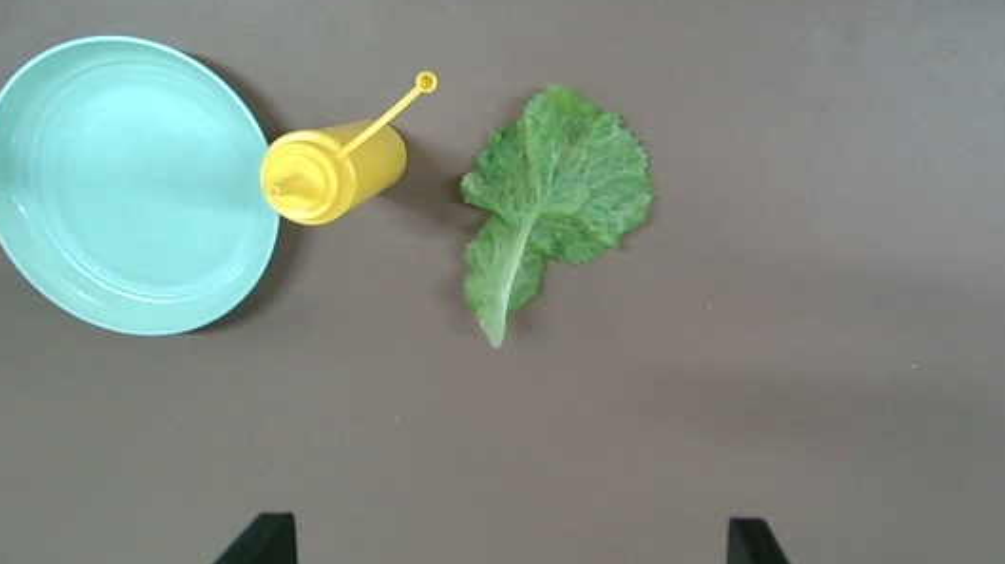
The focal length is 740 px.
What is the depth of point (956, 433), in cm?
54.4
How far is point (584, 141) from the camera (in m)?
0.485
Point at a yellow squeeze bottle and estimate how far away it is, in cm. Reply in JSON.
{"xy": [320, 173], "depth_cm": 35.3}
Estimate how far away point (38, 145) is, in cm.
49.1
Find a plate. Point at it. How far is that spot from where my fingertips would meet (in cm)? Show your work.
Where the fingertips would meet: pixel (518, 534), depth: about 16.4 cm
Plate: pixel (120, 154), depth: about 49.6 cm
Forward = object depth - fingertip depth = 49.6 - 16.4 = 33.2 cm
Right of the fingertips: about -29.3 cm
Down from the fingertips: about -13.6 cm
Distance = sqrt(forward^2 + right^2 + down^2) = sqrt(33.2^2 + (-29.3)^2 + (-13.6)^2) = 46.3 cm
